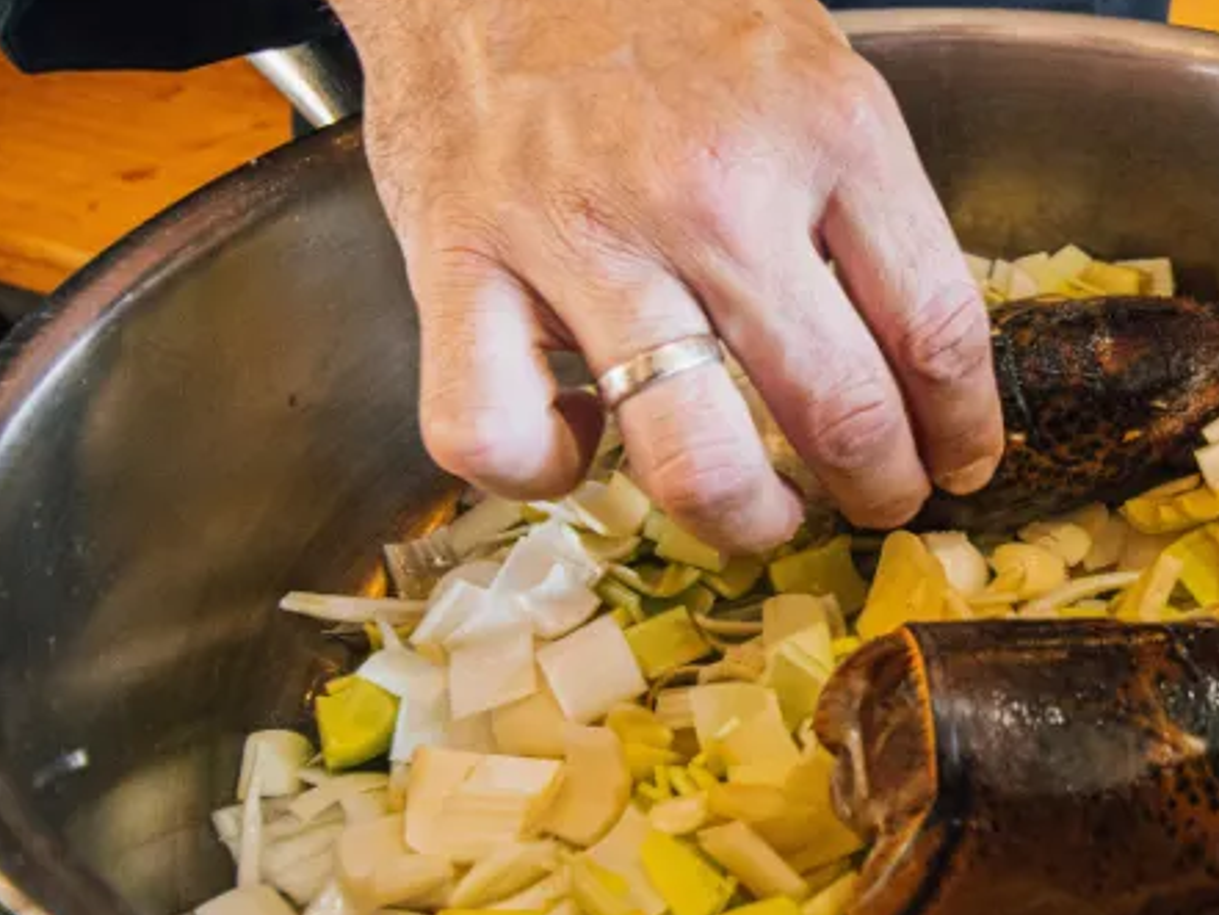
Tell me the width of the white leek slice located at column 474, row 803 in the real world. In cm, please. Leave out the unit.
Answer: 2
Please compare the silver wedding ring and the pile of vegetables and say which is nearer to the camera.
Answer: silver wedding ring
Tell me the distance between the silver wedding ring located at column 656, row 366 and the white leek slice located at column 474, row 803. In cm, please. Leave out the unit.
Answer: 12
Along whichever side is longest, how long is the white leek slice located at column 474, row 803? In cm, please. Leave out the unit.
Answer: 3
Could you estimate how far the white leek slice located at column 474, row 803 is from the camera? In cm, please. Leave out the unit.
Answer: 41
